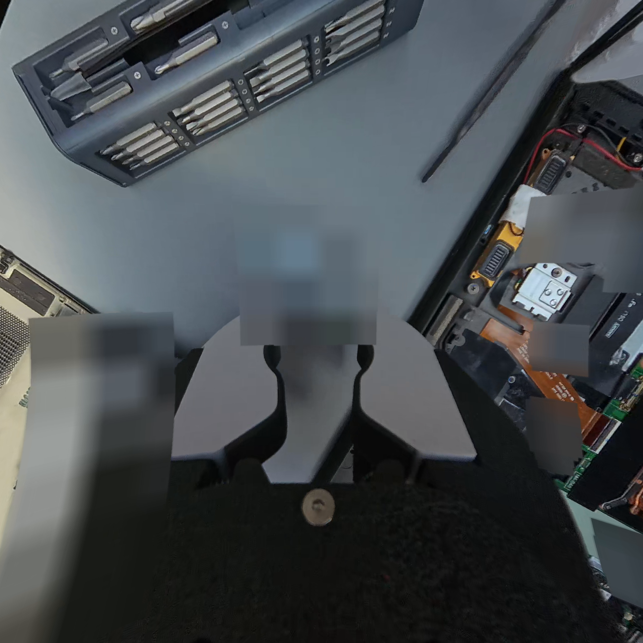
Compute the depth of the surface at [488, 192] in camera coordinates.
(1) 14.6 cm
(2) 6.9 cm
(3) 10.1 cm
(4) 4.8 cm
1
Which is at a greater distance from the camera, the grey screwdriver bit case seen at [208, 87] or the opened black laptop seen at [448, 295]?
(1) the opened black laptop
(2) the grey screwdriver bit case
1
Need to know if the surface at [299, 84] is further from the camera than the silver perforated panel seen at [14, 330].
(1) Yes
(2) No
2
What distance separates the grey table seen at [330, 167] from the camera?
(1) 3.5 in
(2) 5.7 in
2
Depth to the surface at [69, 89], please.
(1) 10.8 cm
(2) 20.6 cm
1
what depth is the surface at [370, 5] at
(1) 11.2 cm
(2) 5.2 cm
1
